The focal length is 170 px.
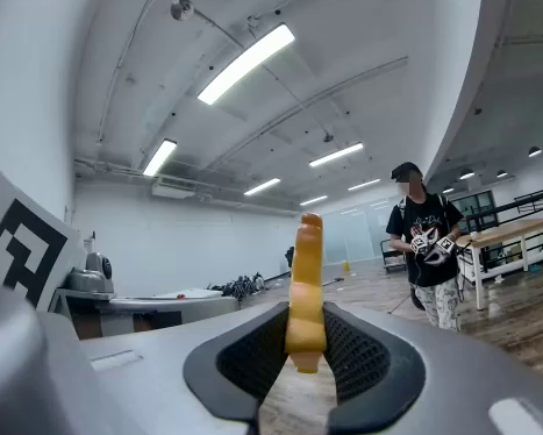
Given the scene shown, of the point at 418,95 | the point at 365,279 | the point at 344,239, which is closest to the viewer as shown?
the point at 418,95

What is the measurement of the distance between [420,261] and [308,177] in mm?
5755

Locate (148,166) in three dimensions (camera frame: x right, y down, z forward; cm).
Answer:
(-214.2, -83.9, 277.0)

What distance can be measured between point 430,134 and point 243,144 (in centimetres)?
363.3

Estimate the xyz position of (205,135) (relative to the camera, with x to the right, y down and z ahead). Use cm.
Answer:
(-130.0, -153.5, 317.2)

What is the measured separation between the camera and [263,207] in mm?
6240

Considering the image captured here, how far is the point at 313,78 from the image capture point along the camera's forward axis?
86.48 inches

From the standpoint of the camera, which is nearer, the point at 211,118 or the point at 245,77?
the point at 245,77

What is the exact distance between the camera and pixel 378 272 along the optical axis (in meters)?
3.818

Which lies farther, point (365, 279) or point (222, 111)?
point (365, 279)

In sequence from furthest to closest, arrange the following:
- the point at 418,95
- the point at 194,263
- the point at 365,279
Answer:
the point at 194,263, the point at 365,279, the point at 418,95

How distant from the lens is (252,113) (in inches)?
111.58

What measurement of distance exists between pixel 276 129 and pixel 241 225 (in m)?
3.428

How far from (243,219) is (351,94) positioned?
4.865m

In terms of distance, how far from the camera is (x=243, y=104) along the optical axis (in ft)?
8.548

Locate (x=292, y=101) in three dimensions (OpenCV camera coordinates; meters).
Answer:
(0.290, -1.968, 2.657)

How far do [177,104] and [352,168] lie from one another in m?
5.638

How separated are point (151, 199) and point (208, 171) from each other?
5.192 ft

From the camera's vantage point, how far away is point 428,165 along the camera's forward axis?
287.6 centimetres

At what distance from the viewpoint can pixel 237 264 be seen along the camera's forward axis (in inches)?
213.59

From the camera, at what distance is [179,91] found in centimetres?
194.7

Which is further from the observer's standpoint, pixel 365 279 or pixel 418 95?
pixel 365 279

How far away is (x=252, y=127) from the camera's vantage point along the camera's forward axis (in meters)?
3.194
